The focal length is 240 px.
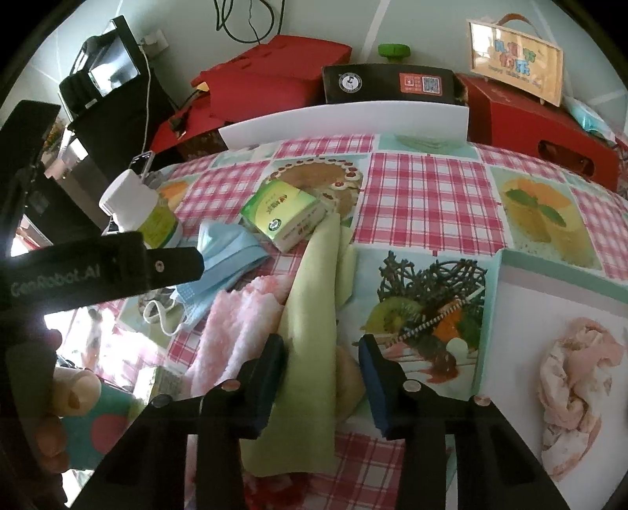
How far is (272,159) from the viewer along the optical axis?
10.52 inches

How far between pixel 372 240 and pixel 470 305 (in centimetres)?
8.2

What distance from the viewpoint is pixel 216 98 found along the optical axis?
302 mm

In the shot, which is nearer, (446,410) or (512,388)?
(446,410)

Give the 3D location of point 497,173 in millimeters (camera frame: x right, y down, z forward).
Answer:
(178, -103, 174)

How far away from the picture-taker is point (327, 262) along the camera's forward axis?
14.8 cm

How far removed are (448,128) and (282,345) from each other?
31.8cm

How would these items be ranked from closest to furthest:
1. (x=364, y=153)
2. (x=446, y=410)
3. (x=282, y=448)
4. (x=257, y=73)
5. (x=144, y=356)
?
1. (x=446, y=410)
2. (x=282, y=448)
3. (x=144, y=356)
4. (x=364, y=153)
5. (x=257, y=73)

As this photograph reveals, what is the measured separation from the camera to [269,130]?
324 mm

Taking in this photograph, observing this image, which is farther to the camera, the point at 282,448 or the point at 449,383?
the point at 449,383

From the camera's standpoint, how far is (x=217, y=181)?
278 millimetres

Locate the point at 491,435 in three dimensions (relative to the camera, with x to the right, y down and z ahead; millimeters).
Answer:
(53, 49, 47)

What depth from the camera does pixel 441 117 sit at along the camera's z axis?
0.230 metres

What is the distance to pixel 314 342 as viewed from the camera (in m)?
0.113

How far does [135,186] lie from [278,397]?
0.731ft

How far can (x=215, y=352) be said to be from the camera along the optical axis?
127 mm

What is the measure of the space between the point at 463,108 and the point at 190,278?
0.341 meters

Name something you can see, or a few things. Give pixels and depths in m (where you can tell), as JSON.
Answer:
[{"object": "green cloth", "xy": [309, 314], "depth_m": 0.121}, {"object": "fluffy pink towel", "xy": [240, 326], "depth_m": 0.131}, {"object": "blue face mask", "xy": [224, 255], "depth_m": 0.174}, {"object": "crumpled pink fabric", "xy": [573, 380]}, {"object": "tissue box", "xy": [285, 214], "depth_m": 0.171}, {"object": "white tray", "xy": [510, 298], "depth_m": 0.116}]
